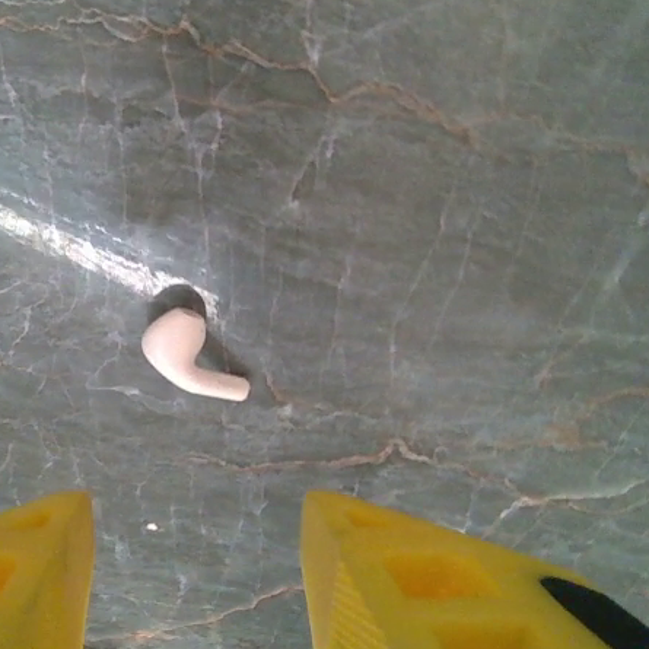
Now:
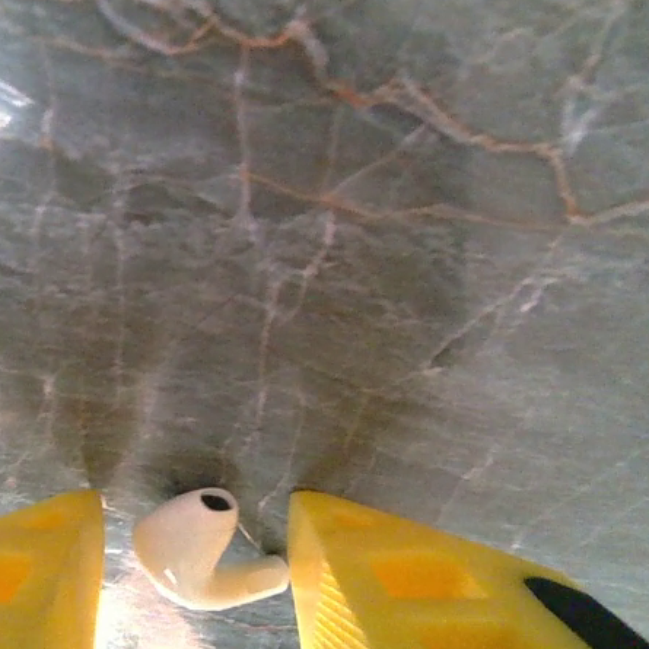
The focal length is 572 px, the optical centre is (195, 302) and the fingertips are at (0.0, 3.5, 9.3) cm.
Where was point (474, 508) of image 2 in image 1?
[354, 314]
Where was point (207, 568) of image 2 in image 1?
[189, 359]
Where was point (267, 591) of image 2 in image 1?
[234, 392]
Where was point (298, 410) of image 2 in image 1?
[228, 242]
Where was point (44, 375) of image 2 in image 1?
[85, 235]
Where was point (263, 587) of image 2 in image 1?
[230, 385]
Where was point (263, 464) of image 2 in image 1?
[217, 291]
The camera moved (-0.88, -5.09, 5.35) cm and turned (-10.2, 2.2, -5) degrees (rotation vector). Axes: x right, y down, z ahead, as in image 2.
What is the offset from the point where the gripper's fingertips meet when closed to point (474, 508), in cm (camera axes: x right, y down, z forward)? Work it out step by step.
Same point in image 1: (354, 314)
Lens distortion: small
With the camera's turn undone = (354, 314) rotated by (10.2, -2.2, 5) degrees = (335, 225)
Disparity in y = 225 − 508 = -283 px
Pixels from centre = 225 − 302 = -77 px
Depth = (focal length × move down − pixels from centre × move ahead) ÷ disparity = (572 × (-5.09) − (-77) × 5.35) ÷ (-283) = (-2911.48 − (-411.95)) ÷ (-283) = -2499.53 ÷ (-283) = 8.8 cm
Right of the camera = (x − centre x) × depth ÷ focal length = (474 − 195) × 8.8 ÷ 572 = 4.3 cm
Down from the camera = (y − centre y) × depth ÷ focal length = (508 − 302) × 8.8 ÷ 572 = 3.2 cm
From the fingertips = (right, down, depth) − fingertips = (4.3, 3.2, 8.8) − (0.0, 3.5, 9.3) = (4.3, -0.3, -0.5) cm
Between the fingers? maybe
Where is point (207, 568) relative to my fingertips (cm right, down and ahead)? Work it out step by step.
Same point in image 1: (189, 359)
Lens distortion: small
With the camera's turn undone = (189, 359) rotated by (10.2, -2.2, 5) degrees = (167, 255)
Disparity in y = 255 − 568 = -313 px
Pixels from centre = 255 − 302 = -47 px
Depth = (focal length × move down − pixels from centre × move ahead) ÷ disparity = (572 × (-5.09) − (-47) × 5.35) ÷ (-313) = (-2911.48 − (-251.45)) ÷ (-313) = -2660.03 ÷ (-313) = 8.5 cm
Right of the camera = (x − centre x) × depth ÷ focal length = (207 − 195) × 8.5 ÷ 572 = 0.2 cm
Down from the camera = (y − centre y) × depth ÷ focal length = (568 − 302) × 8.5 ÷ 572 = 4.0 cm
From the fingertips = (right, down, depth) − fingertips = (0.2, 4.0, 8.5) − (0.0, 3.5, 9.3) = (0.2, 0.5, -0.8) cm
Between the fingers? yes
